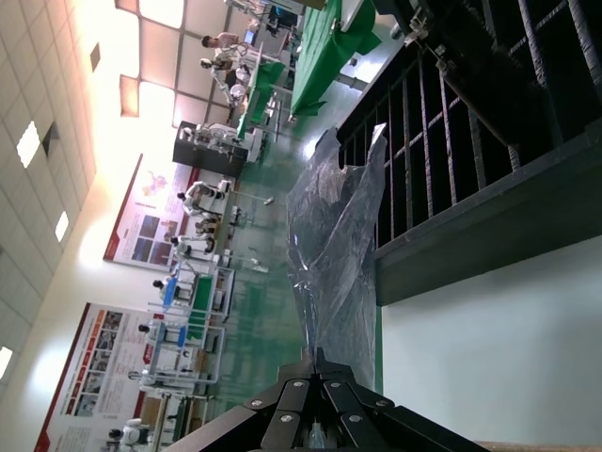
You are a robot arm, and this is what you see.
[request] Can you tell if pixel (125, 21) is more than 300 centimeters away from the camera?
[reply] yes
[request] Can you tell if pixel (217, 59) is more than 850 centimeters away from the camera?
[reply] no
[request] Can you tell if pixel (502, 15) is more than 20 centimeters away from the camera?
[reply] yes
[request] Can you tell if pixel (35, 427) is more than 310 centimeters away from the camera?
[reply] yes
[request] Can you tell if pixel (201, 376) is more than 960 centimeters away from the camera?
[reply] no
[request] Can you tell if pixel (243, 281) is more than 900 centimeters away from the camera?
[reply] no
